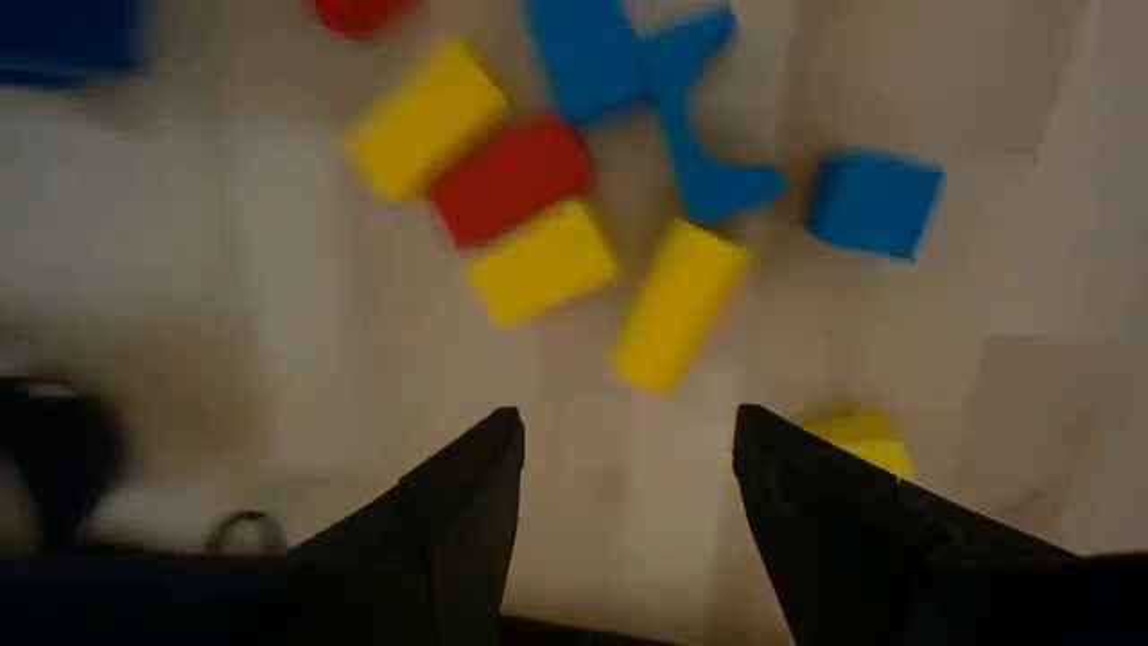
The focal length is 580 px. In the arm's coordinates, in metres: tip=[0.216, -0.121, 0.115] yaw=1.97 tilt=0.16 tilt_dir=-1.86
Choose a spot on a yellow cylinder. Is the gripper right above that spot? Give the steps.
Yellow cylinder: pixel (678, 307)
Spot straight below the gripper: (643, 312)
Gap right in the picture ≈ 0.012 m
Gap up in the picture ≈ 0.003 m
Picture right, in the arm's axes = (cos(yaw), sin(yaw)) = (cos(1.97), sin(1.97)) = (-0.389, 0.921)
Picture up, in the arm's axes = (-sin(yaw), cos(yaw)) = (-0.921, -0.389)
Move = gap right × picture right + gap up × picture up = 0.012 × (-0.389, 0.921) + 0.003 × (-0.921, -0.389) = (-0.007, 0.010) m
Goal = tip + move = (0.216, -0.121) + (-0.007, 0.010) = (0.209, -0.111) m
Length of the move = √((-0.007)² + 0.010²) = 0.012 m
Lined up (within 0.02 m)? 0.012 < 0.02, so yes
